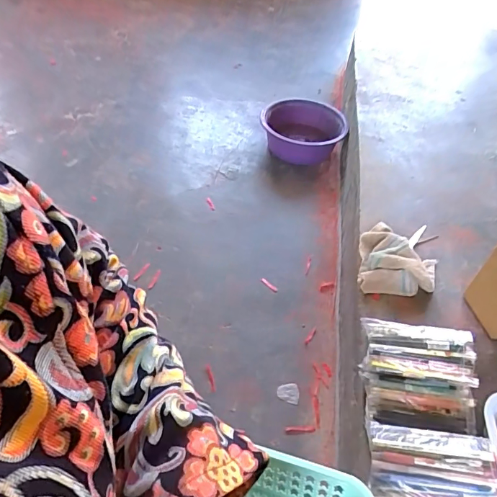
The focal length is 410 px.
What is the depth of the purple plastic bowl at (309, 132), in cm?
132.3
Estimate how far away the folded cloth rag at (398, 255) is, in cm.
81.3
